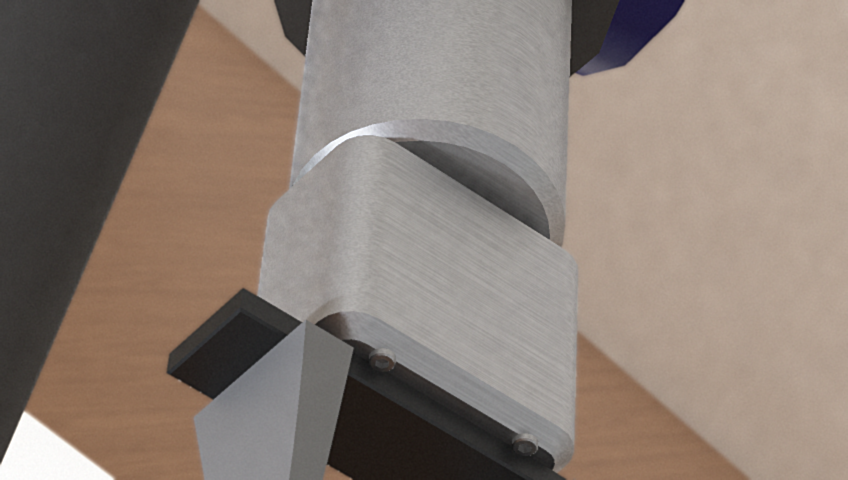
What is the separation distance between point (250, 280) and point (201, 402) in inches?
23.23

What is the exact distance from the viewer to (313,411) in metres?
0.534

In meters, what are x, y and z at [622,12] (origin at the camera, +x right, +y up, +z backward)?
(0.046, 0.052, -0.701)

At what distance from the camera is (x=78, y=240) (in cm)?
90.8

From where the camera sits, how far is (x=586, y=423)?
4.519m

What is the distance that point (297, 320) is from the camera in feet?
1.802

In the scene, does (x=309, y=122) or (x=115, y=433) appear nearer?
(x=309, y=122)

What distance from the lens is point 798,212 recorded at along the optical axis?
4.642 m

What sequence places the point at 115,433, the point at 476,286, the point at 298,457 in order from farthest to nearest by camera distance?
the point at 115,433 → the point at 476,286 → the point at 298,457

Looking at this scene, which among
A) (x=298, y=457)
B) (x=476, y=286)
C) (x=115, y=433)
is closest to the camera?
(x=298, y=457)

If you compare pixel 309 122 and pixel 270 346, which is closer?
pixel 270 346

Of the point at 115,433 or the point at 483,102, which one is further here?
the point at 115,433

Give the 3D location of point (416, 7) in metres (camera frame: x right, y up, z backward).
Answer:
(-0.002, 0.047, -0.618)

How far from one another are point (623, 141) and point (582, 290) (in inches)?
9.93

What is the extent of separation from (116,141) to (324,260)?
0.341 metres

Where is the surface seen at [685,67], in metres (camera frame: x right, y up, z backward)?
(0.419, 0.277, -4.890)

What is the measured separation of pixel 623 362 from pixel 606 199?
0.281 meters

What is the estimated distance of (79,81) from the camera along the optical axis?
0.879m

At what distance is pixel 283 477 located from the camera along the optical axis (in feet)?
1.726

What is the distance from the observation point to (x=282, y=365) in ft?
1.778

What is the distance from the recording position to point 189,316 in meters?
4.178

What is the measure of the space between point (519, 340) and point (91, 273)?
361.9cm

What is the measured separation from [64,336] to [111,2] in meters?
3.043
